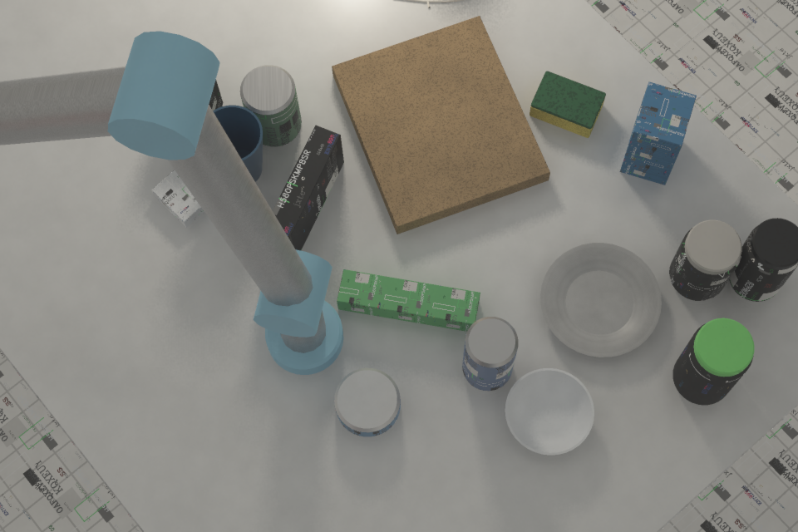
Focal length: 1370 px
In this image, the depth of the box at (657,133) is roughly 1.77 m.
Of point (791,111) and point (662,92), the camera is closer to point (662,92).
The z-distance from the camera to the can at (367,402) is 1.76 m.
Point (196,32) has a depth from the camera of 1.98 m.
